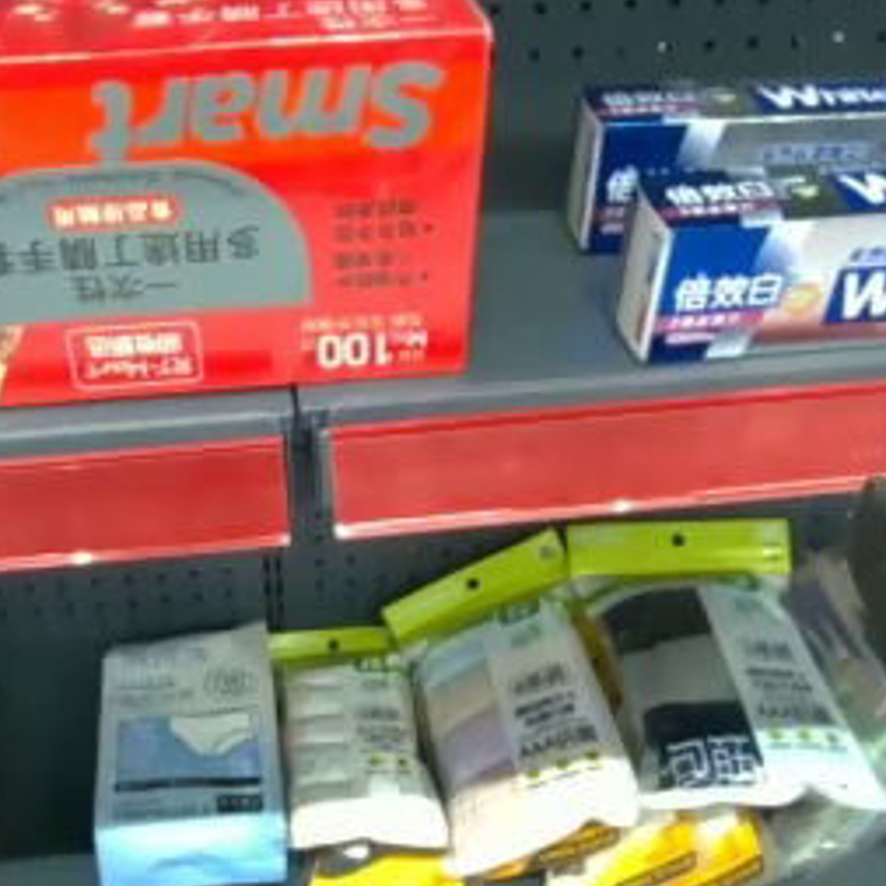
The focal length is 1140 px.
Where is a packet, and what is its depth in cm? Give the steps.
Pixel: (365, 800)
Edge pixels: (285, 750), (414, 735)
Size in pixels = sqrt((414 - 285)**2 + (750 - 735)**2) = 130 px
True size ~ 9.1 cm
Distance = focal length * true size / size in pixels = 1140 * 9.1 / 130 = 79.8 cm
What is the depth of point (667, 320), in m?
0.427
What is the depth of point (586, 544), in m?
0.855
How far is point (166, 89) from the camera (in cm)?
34.8
